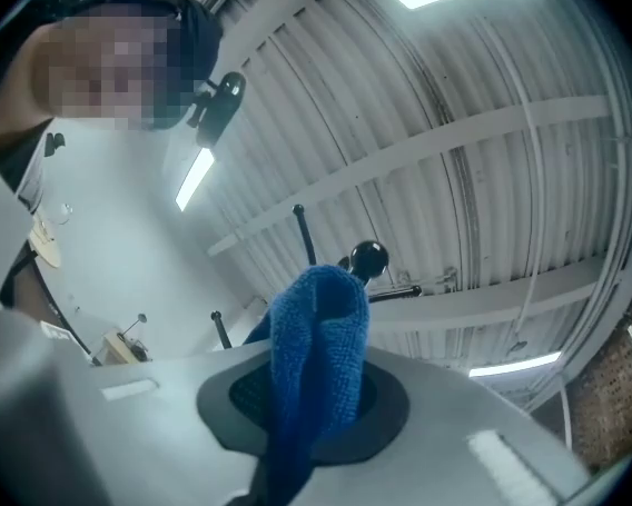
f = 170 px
1. Find the distance between the point at column 345, row 162 and the camera. Measure in metres. Leave out the unit.
1.41
2. Report the depth value at the point at column 341, row 207. Measure in metres. Leave out the unit.
1.67
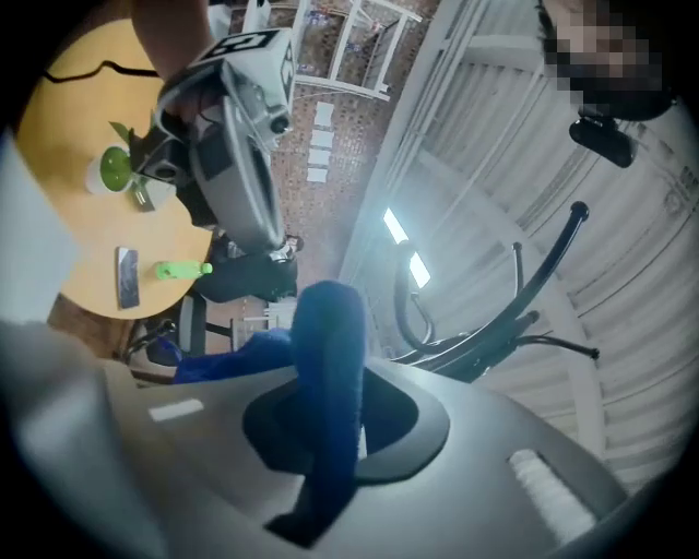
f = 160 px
3. Find the distance between the point at column 483, row 147 and the camera. Measure in metres. Leave out the unit.
1.21
4. Report the depth value at the point at column 413, row 225. Measure in metres. Leave out the unit.
2.46
